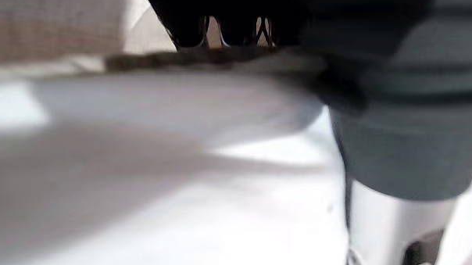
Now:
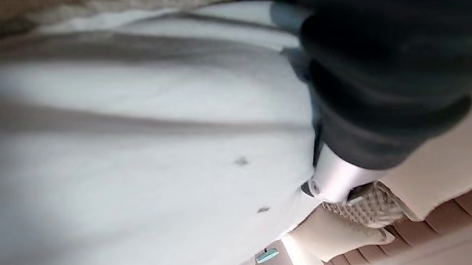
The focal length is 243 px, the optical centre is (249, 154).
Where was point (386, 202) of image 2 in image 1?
out of view
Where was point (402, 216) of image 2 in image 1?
out of view
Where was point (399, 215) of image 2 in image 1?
out of view
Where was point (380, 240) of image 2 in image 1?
out of view
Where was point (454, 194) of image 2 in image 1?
out of view
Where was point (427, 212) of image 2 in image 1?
out of view
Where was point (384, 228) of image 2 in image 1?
out of view
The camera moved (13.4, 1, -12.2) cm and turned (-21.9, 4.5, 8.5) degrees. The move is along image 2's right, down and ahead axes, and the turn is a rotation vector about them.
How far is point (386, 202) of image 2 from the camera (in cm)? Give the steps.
In image 1: out of view, so can't triangulate
Depth ≈ 97.4 cm
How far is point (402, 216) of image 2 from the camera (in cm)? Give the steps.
In image 1: out of view, so can't triangulate
Depth ≈ 101.1 cm
